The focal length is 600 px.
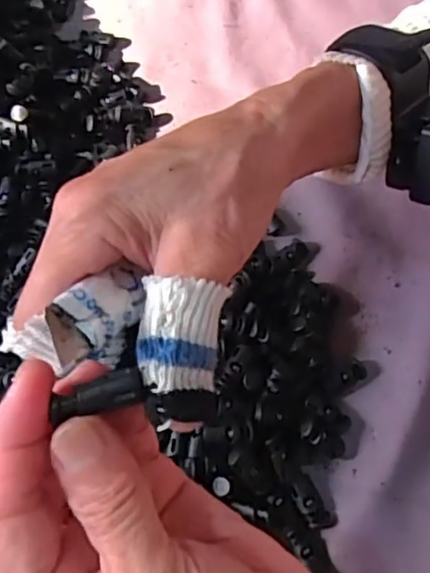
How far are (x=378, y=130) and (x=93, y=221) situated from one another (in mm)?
134

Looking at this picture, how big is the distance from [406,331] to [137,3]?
1.084ft

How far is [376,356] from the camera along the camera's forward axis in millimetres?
385

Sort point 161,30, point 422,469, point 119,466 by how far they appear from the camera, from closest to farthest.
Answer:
1. point 119,466
2. point 422,469
3. point 161,30

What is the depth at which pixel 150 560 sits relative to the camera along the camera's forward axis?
0.174 meters

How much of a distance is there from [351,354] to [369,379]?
0.018m

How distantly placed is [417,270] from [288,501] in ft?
0.536

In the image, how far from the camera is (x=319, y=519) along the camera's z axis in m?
0.356

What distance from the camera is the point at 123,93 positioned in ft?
1.424

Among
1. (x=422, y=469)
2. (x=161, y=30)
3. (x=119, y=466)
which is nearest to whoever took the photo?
(x=119, y=466)

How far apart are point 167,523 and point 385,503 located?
0.584ft

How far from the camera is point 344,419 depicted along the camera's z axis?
37.1cm

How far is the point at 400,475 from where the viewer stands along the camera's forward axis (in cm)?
35.9

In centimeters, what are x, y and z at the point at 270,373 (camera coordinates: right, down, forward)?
(3.3, 4.8, 36.5)

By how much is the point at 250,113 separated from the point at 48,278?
9.1 cm

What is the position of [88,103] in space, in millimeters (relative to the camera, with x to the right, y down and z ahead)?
(-93, -135, 429)

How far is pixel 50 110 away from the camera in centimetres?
41.4

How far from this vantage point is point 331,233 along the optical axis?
405 millimetres

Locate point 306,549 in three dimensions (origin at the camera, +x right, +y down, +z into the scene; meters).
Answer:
(0.050, 0.138, 0.351)

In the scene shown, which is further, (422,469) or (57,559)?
(422,469)

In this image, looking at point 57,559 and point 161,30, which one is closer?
point 57,559

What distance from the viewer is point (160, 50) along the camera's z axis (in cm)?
45.5
